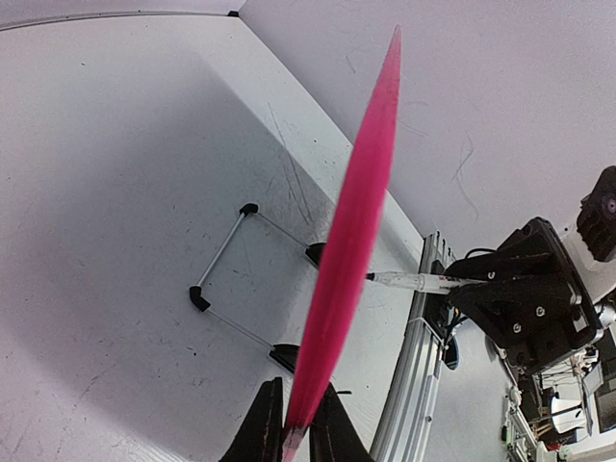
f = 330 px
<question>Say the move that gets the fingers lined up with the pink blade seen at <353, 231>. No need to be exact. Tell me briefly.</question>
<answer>1 centimetre right and 7 centimetres up in the gripper's frame.</answer>
